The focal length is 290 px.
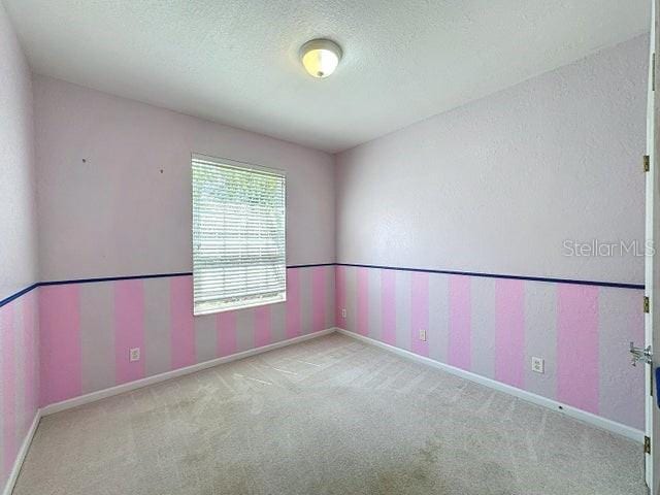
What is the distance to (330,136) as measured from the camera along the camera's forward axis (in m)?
3.48

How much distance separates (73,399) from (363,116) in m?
3.53

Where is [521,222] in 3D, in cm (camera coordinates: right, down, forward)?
(157, -21, 237)

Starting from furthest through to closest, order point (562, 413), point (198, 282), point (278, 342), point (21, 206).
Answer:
point (278, 342) → point (198, 282) → point (562, 413) → point (21, 206)

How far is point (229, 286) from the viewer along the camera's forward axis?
3.17 m

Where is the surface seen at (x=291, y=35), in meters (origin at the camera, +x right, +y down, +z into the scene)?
(-0.24, -1.32, 1.80)

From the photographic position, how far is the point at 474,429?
1.96 metres

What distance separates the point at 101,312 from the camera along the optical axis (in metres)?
2.41

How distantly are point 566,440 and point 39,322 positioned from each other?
3.76 m

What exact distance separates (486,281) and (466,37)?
1.88 meters

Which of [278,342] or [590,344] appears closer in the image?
[590,344]

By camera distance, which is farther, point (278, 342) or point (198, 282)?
point (278, 342)

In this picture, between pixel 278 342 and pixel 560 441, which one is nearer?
pixel 560 441

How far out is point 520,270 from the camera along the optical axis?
239 centimetres

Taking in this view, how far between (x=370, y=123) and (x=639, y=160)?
2141 mm

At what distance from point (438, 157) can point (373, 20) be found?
1.56 m

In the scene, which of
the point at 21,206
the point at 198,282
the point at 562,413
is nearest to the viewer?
the point at 21,206

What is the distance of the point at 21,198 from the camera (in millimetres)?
1818

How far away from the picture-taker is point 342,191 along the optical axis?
13.2ft

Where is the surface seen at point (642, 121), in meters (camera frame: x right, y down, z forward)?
(1.98, -0.80, 1.82)

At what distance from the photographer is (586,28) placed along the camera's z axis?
5.75ft

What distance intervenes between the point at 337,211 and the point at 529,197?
2.33 meters

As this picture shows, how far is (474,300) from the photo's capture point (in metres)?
2.67
